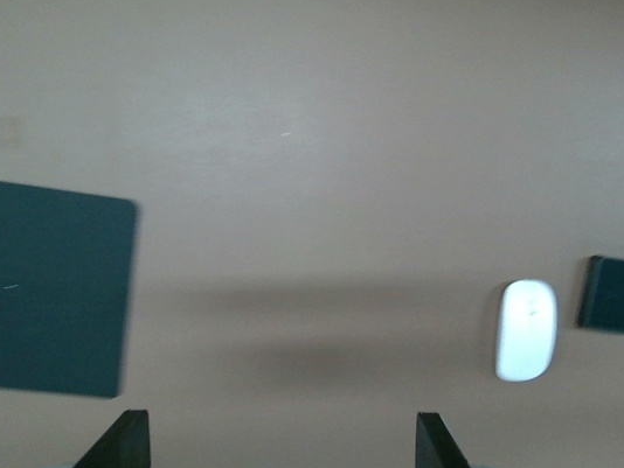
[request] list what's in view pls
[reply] A white computer mouse, a dark flat rectangular item, a dark object cut off by the frame, two gripper tips and the table surface.
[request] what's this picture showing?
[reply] A mostly bare, light greyish tabletop seen from above, with a white mouse, a dark flat pad-like item and another dark object on it, and two dark gripper tips at the bottom edge.
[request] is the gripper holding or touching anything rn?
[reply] No, the jaws are open with nothing visible between them.
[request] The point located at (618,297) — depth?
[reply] 50.2 centimeters.
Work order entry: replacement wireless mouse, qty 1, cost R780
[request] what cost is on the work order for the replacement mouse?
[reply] R780
